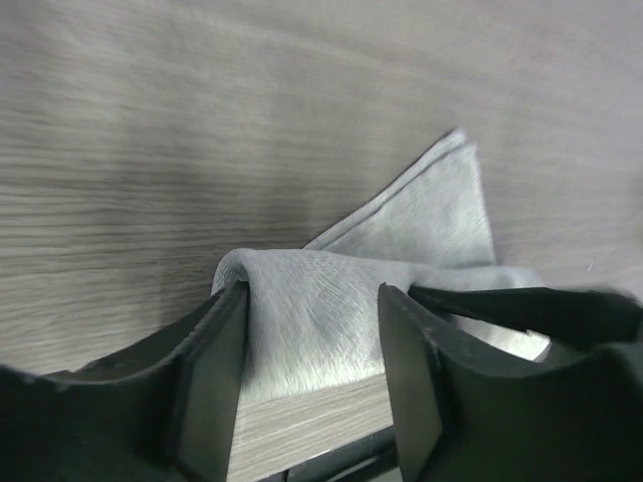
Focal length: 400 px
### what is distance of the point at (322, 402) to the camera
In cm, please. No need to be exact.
23 centimetres

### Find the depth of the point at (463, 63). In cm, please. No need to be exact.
22 centimetres

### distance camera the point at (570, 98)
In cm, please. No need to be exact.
29 centimetres

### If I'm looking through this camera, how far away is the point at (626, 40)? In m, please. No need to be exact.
0.32 metres

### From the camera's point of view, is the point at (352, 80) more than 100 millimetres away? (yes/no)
yes

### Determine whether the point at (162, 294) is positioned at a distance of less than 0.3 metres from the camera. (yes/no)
yes

